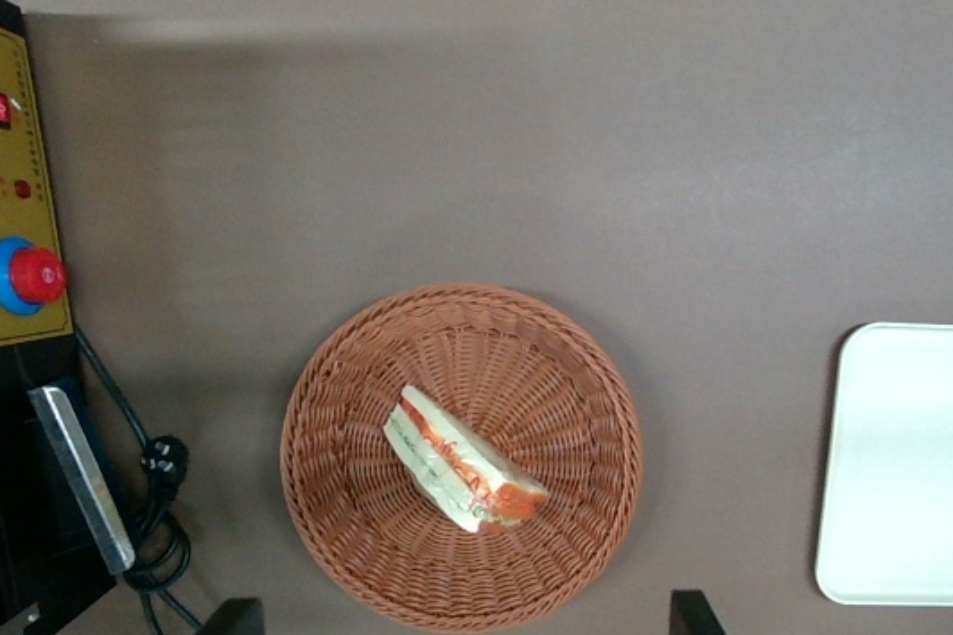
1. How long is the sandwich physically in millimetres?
approx. 139 mm
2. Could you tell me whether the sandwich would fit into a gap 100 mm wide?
yes
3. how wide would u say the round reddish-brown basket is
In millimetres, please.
approx. 293 mm
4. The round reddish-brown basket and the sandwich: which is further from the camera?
the round reddish-brown basket
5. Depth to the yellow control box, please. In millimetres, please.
approx. 502 mm
